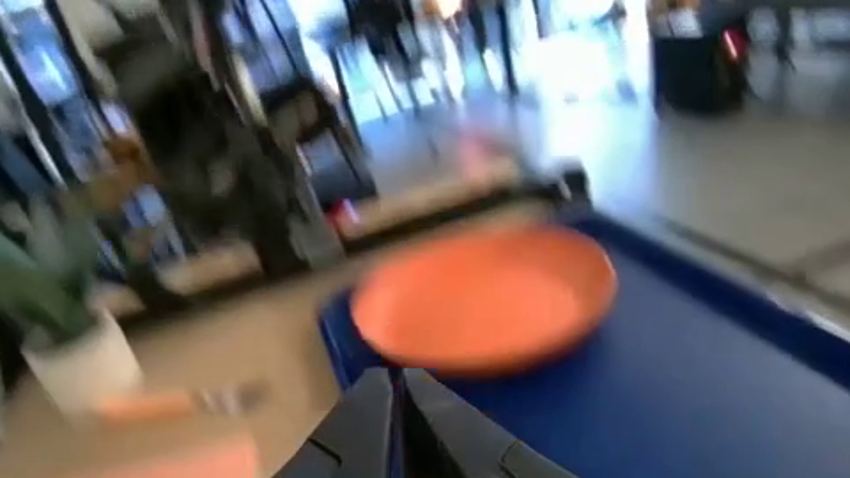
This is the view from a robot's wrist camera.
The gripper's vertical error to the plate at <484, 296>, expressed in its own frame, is 4.4 inches down.
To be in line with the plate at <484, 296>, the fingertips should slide 4.1 inches right.
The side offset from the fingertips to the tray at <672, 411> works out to 7.4 inches right.
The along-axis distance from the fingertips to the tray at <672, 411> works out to 8.2 inches.
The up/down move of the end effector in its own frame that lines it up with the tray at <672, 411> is 5.2 inches down.
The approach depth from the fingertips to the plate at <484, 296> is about 14.3 inches.
